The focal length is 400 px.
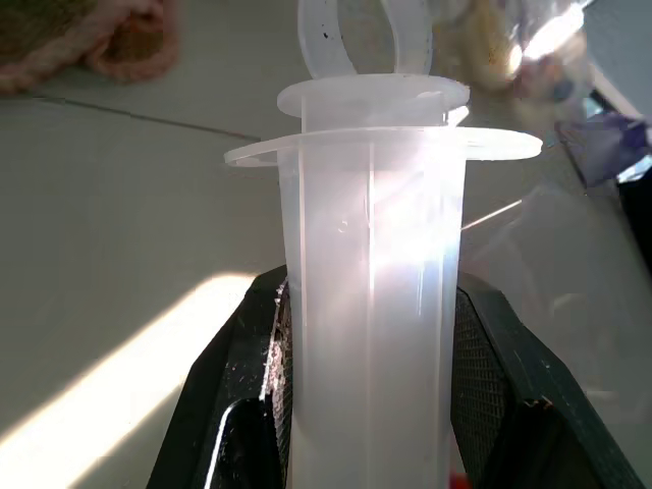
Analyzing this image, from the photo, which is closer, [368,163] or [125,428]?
[368,163]

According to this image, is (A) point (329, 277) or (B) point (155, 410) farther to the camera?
(B) point (155, 410)

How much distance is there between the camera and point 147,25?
0.197 meters

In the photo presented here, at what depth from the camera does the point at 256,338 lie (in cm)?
6.8

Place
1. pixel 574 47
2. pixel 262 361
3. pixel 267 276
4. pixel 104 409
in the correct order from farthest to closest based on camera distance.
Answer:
pixel 574 47, pixel 104 409, pixel 267 276, pixel 262 361

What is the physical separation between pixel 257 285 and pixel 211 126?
0.155 meters

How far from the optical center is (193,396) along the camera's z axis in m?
0.062

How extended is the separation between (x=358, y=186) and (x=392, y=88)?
0.021m

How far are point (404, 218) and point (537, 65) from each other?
44.7 centimetres

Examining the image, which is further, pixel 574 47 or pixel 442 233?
pixel 574 47

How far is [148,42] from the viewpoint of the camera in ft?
0.675

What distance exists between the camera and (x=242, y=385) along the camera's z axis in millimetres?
61

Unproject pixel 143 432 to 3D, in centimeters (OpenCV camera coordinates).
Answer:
(-6.6, 6.8, 14.5)

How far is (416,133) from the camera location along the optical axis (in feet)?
0.225

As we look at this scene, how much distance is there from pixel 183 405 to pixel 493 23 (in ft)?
1.495

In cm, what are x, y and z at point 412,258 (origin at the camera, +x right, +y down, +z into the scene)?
(1.6, 0.2, 7.4)

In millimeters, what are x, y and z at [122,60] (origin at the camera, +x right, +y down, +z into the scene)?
(-97, -90, 193)

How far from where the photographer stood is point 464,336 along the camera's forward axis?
75 mm

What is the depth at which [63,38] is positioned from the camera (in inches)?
6.92

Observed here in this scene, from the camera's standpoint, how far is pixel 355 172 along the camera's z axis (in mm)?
72

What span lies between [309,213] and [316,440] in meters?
0.046

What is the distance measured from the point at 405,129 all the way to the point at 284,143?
0.022 meters

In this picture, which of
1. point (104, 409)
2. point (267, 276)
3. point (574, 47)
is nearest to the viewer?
point (267, 276)
